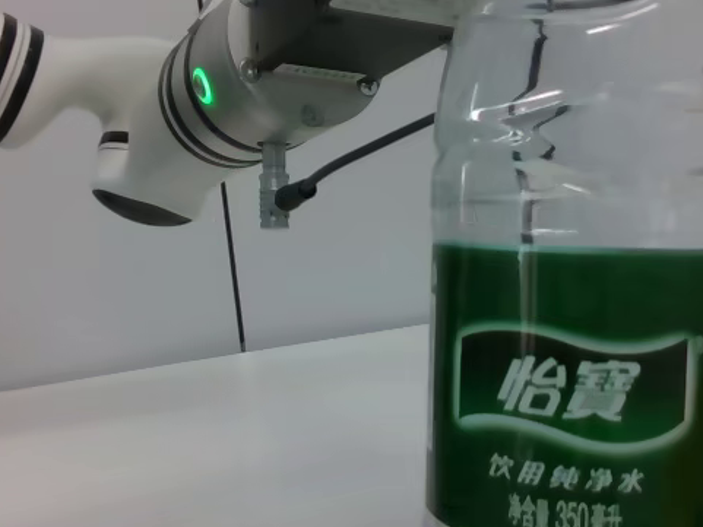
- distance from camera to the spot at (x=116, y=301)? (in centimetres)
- 72.9 centimetres
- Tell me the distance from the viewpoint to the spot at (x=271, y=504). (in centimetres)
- 51.9 centimetres
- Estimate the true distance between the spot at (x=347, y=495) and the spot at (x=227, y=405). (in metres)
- 0.165 metres
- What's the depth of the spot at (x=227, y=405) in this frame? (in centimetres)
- 65.7 centimetres
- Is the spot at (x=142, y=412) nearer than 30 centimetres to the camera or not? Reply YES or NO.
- NO
